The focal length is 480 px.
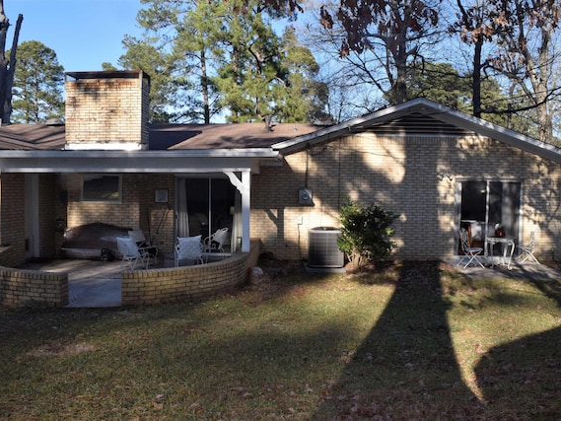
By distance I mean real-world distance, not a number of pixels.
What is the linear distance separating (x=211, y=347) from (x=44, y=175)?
877 centimetres

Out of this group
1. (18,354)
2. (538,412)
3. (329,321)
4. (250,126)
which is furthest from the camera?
(250,126)

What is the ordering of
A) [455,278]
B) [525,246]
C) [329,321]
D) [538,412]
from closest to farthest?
[538,412] < [329,321] < [455,278] < [525,246]

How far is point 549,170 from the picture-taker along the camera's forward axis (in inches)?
484

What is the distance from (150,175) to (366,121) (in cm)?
579

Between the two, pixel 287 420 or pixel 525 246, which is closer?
pixel 287 420

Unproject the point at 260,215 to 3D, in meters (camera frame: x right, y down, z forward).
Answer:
(-0.51, 0.13, 12.67)

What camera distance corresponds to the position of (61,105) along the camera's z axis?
1682 inches

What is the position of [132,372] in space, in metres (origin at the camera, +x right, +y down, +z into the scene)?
(-1.61, 1.76, 5.31)

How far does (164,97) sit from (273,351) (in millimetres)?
30407

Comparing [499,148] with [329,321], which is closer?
[329,321]

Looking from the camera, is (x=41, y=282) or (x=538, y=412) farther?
(x=41, y=282)

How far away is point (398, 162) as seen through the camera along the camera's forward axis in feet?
40.6

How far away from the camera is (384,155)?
12392mm

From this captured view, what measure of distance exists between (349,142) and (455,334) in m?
6.70

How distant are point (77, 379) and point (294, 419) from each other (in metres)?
2.41

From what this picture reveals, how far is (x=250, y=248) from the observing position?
36.1 ft

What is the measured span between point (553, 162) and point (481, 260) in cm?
316

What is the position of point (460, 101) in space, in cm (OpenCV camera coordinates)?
(1206, -732, 3196)

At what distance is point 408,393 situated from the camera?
470cm

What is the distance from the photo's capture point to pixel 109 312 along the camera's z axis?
780 centimetres

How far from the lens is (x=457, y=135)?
40.2 feet

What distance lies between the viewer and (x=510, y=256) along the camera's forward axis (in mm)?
11708
